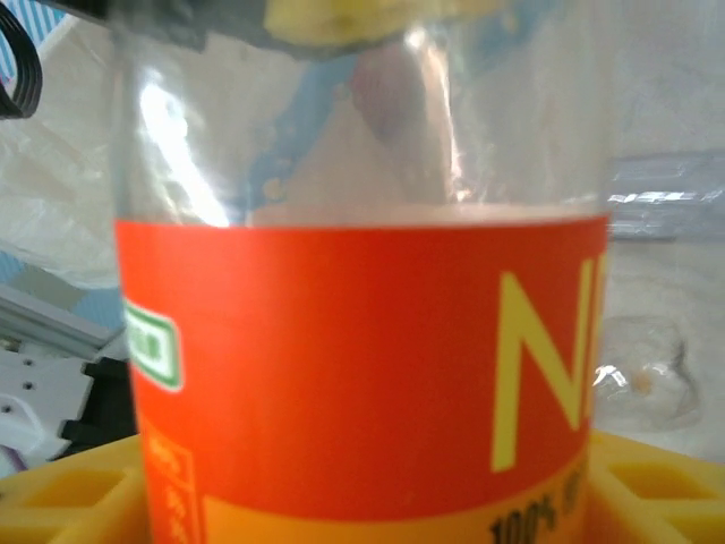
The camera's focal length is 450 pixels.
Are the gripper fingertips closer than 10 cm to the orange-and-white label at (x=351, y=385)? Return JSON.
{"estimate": true}
